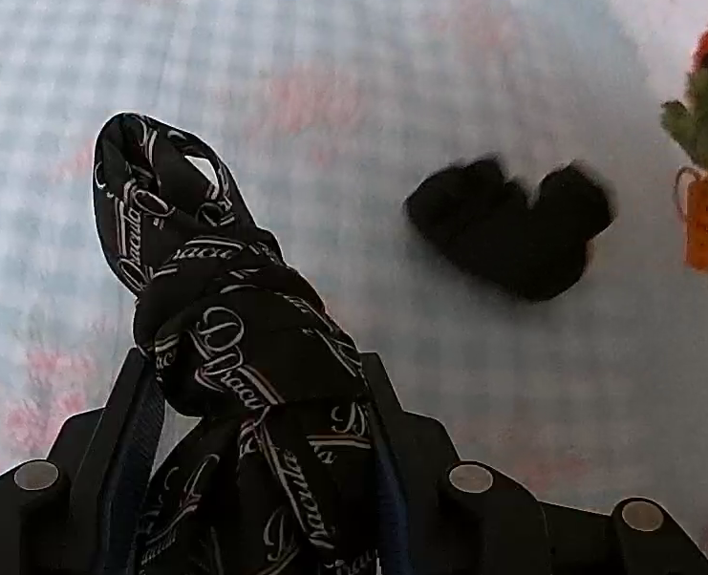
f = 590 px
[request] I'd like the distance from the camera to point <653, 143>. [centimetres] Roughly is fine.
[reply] around 25 cm
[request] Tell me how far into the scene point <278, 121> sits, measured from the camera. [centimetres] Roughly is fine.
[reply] around 20 cm
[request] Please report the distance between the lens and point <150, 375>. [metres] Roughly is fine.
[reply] around 0.10 m
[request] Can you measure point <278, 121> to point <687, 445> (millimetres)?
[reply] around 198 mm
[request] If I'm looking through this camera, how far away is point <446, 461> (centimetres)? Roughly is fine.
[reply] around 9 cm
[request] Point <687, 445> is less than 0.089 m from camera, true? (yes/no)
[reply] no
